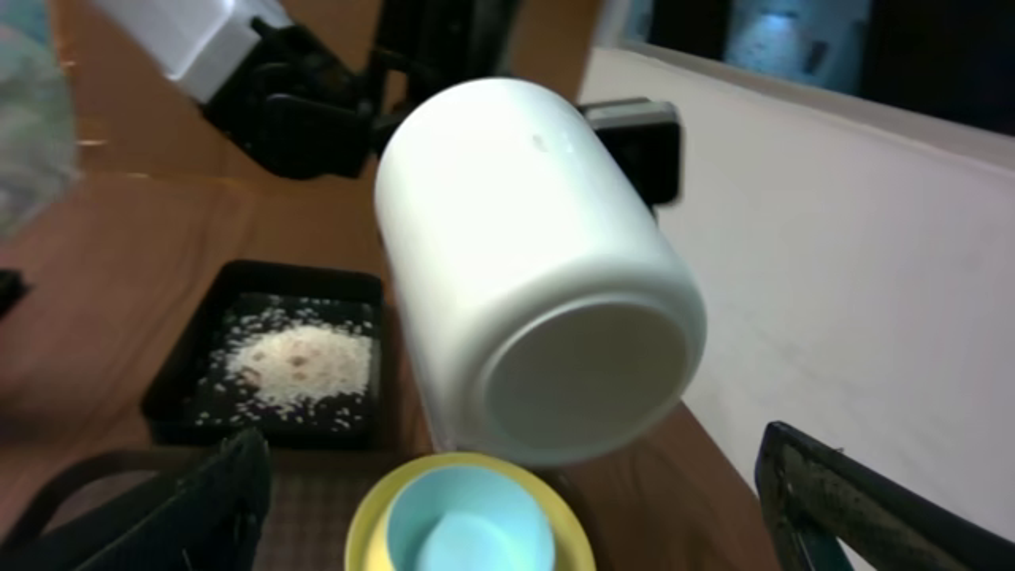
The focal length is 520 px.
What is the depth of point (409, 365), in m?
0.590
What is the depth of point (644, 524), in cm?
47.8
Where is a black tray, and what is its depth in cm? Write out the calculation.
Pixel: (187, 406)
Edges: (171, 350), (382, 360)
Apparent size = √((382 − 171)² + (360 − 350)²) = 211 px
Actual size ≈ 20.1 cm
Depth = focal length × actual size ÷ apparent size = 520 × 20.1 ÷ 211 = 49.5 cm
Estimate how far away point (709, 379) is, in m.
0.614
